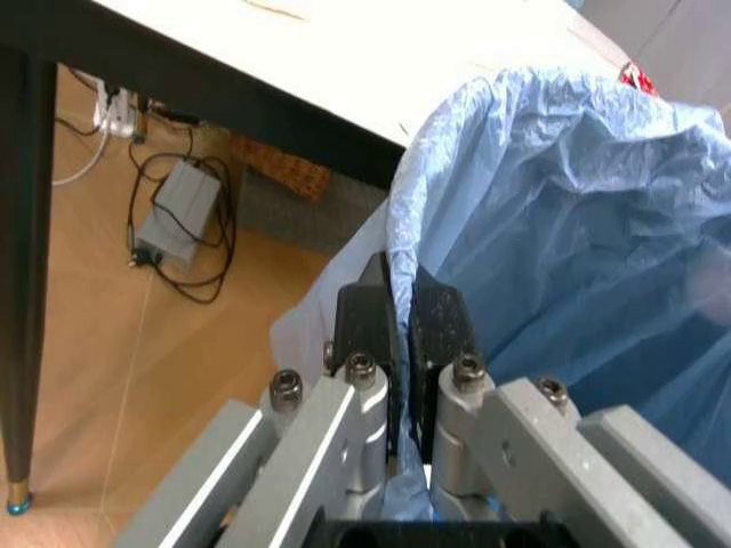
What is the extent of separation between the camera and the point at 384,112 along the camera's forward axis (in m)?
0.272

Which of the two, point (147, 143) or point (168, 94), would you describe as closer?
point (168, 94)

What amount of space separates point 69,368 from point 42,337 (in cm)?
41.6

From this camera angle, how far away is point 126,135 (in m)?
1.107

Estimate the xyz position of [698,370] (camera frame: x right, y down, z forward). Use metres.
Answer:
(0.183, 0.038, 0.201)

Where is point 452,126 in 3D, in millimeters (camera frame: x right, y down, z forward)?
(35, -44, 144)

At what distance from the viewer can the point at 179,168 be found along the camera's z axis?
1.096 m

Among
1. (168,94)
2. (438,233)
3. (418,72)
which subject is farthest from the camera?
(418,72)

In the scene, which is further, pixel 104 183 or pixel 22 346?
pixel 104 183

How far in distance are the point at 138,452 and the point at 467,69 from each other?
0.831 m

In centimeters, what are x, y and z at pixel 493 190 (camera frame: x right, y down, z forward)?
(6.6, -3.3, 18.6)

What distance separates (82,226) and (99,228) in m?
0.037

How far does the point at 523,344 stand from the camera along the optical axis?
0.244m

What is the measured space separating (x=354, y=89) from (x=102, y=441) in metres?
0.807

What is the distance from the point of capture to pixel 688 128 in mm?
170

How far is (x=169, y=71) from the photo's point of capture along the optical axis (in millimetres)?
227

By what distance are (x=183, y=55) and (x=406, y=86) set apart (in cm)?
16.5

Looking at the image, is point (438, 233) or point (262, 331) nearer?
point (438, 233)

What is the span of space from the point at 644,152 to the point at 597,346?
98mm

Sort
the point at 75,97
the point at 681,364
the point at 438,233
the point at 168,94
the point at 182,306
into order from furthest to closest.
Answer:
the point at 75,97 → the point at 182,306 → the point at 168,94 → the point at 681,364 → the point at 438,233

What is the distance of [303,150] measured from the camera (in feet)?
0.898

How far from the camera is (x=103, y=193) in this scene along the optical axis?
99.2cm

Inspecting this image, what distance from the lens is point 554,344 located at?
238mm
